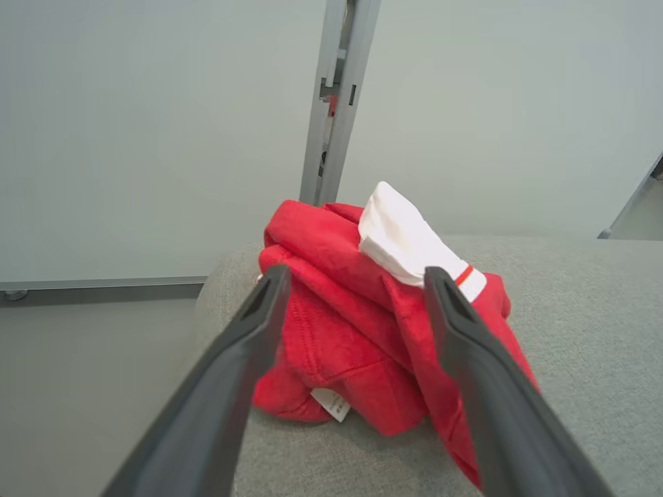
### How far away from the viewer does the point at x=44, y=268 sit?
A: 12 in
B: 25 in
B

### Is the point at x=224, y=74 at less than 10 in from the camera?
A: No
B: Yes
A

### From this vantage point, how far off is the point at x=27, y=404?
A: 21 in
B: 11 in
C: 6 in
A

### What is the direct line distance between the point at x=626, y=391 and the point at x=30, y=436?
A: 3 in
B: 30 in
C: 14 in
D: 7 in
B

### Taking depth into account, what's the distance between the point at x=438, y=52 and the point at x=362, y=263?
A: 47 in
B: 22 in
B

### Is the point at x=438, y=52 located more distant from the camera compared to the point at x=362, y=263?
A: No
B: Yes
B

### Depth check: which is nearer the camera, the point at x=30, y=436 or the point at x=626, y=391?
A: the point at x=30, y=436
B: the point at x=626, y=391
B

